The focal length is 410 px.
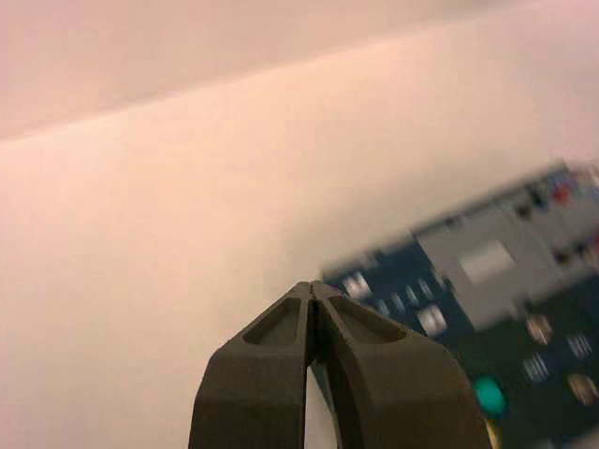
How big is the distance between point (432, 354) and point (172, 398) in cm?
40.2

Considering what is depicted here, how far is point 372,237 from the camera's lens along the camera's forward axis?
505mm

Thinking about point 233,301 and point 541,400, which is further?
point 233,301

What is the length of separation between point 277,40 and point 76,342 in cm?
49.9

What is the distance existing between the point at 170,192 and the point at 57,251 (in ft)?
0.521

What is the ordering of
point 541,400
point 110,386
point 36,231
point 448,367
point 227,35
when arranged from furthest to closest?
point 227,35
point 36,231
point 110,386
point 541,400
point 448,367

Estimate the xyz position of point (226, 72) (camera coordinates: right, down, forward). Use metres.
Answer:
(-0.115, -0.239, 0.631)

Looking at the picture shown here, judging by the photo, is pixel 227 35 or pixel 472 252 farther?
pixel 227 35

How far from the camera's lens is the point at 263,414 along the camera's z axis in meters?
0.069

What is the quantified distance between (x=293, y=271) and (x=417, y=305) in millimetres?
160

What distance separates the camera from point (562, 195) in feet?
1.410

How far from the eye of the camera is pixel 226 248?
499 millimetres

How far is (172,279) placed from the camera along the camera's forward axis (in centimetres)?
48.0

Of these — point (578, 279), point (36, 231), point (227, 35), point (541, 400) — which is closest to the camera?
point (541, 400)

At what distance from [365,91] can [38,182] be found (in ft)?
1.609

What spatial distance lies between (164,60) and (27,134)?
23.6 cm

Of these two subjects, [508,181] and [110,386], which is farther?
[508,181]

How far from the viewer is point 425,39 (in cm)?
67.5

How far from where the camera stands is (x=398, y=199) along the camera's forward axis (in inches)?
20.85

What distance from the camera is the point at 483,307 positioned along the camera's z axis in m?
0.375

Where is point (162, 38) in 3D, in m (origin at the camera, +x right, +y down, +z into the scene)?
(-0.189, -0.256, 0.550)

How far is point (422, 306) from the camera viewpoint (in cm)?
37.5

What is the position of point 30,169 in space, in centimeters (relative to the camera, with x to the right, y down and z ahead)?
(-38.2, -7.8, 55.9)
